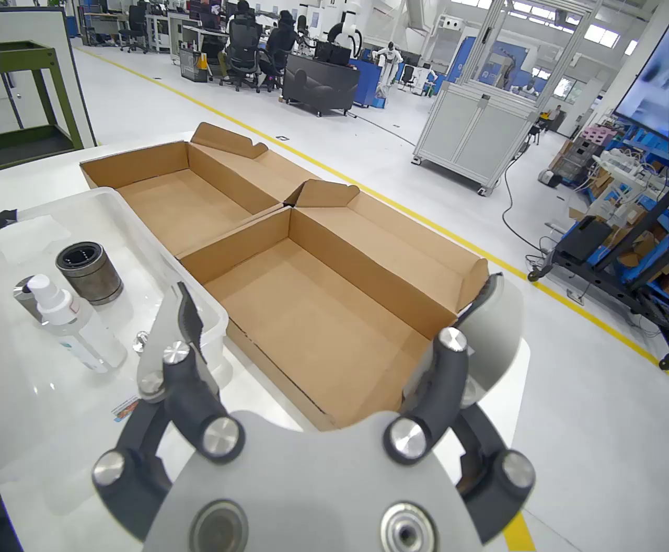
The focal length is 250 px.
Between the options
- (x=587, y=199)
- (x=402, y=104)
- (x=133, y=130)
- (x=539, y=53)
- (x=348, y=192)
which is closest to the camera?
(x=348, y=192)

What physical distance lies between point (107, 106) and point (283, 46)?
9.144ft

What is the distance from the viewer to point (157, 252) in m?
0.296

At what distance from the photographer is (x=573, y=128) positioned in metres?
4.768

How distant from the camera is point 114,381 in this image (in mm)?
268

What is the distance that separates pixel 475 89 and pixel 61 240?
335.7 cm

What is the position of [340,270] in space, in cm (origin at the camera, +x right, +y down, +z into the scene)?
(2.2, 1.0, 44.4)

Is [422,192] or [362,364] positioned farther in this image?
[422,192]

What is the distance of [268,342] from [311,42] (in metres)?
4.852

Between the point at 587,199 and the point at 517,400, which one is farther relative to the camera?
the point at 587,199

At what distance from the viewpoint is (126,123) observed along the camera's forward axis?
7.089ft

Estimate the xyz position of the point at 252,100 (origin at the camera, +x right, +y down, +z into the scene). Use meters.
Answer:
(-1.101, -2.426, 3.595)

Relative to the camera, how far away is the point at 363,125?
12.837 ft

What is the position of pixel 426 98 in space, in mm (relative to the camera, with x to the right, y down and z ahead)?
(2605, -4400, 6369)

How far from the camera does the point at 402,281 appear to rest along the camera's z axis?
14.72 inches

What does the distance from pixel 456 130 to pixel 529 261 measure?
1686 mm

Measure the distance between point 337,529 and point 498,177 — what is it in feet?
11.007

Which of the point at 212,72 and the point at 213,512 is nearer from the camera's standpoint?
the point at 213,512

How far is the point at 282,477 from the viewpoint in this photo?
0.166ft

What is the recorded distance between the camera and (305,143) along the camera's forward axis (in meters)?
2.713

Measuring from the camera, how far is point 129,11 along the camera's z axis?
3980 millimetres

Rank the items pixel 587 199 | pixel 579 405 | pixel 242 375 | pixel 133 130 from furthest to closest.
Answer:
pixel 587 199
pixel 133 130
pixel 579 405
pixel 242 375

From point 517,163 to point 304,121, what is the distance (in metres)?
3.674
